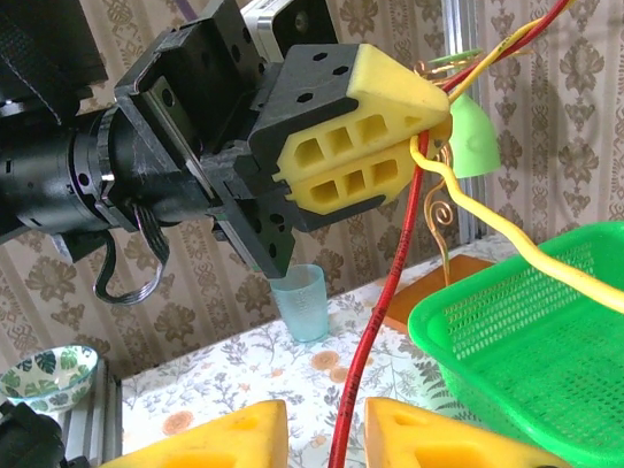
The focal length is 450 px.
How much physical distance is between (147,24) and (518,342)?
2.109 ft

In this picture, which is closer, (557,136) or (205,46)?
(205,46)

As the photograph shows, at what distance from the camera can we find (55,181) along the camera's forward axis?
19.3cm

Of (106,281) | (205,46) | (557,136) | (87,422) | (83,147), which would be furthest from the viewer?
(557,136)

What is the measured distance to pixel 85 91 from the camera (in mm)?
208

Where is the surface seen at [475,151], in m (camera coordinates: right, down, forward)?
(0.229, -0.116, 0.627)

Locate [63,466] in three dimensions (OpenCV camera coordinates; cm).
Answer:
(-24.2, 22.7, 43.0)

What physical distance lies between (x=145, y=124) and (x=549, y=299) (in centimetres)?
56.6

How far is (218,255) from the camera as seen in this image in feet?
2.453

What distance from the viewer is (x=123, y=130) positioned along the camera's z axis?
7.17 inches

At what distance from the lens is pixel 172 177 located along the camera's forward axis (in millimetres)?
175

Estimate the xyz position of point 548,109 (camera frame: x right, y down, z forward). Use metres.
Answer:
(0.365, -0.191, 0.686)

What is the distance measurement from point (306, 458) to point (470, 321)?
0.244 m

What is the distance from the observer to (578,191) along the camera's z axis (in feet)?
2.224

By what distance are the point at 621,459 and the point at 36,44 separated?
40.1 cm

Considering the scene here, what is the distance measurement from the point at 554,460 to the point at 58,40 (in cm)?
21.9

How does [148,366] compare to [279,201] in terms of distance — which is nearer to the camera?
[279,201]

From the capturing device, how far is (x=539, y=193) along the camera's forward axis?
751 mm

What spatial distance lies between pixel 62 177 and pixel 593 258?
626 millimetres

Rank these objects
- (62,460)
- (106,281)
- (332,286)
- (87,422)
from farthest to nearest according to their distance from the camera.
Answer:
1. (332,286)
2. (87,422)
3. (62,460)
4. (106,281)

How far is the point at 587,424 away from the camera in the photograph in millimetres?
420

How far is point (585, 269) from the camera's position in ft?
1.927

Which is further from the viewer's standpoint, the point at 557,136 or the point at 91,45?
the point at 557,136
